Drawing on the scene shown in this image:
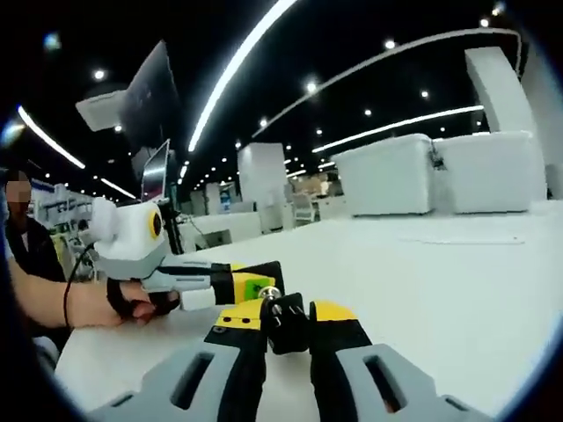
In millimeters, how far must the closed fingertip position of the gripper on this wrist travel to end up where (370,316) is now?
77

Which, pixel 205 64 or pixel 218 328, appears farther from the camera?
pixel 205 64

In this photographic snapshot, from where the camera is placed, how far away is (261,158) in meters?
4.75

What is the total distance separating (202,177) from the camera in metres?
4.90

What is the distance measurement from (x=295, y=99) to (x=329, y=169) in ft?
7.26

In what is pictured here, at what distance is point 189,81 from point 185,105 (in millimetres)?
624

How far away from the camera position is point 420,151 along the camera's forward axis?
49.0cm

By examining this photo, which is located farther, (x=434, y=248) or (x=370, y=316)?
(x=434, y=248)

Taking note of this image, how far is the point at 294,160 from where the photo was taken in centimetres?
512.4

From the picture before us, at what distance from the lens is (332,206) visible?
286.3 cm

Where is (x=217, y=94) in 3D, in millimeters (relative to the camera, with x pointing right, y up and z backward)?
(-1091, 1767, -2217)

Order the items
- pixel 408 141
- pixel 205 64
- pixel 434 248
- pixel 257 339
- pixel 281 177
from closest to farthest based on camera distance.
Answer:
pixel 257 339 → pixel 434 248 → pixel 408 141 → pixel 205 64 → pixel 281 177

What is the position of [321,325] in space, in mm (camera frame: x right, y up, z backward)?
(14, -52, -73)

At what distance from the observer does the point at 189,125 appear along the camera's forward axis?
3096mm

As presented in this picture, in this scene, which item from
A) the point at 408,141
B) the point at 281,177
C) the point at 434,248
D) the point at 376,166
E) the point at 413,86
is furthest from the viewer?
the point at 281,177

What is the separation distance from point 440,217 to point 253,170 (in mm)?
4523

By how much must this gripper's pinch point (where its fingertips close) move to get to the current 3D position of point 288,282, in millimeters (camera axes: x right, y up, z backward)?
(-13, -44, -122)

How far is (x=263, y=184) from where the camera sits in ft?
15.43

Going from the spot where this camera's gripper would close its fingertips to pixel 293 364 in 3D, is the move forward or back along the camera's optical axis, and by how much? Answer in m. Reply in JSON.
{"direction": "back", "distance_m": 0.028}

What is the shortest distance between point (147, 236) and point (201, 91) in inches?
127.27

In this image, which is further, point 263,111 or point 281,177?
point 281,177

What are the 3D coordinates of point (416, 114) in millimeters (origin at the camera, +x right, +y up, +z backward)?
(3098, 2402, -3312)

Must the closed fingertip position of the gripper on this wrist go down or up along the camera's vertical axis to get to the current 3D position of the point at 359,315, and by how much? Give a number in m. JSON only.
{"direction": "down", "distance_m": 0.042}

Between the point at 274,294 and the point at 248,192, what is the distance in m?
4.72

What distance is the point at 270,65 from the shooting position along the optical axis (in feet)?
7.34

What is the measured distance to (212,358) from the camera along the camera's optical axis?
4.7cm

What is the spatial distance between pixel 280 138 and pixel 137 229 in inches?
212.07
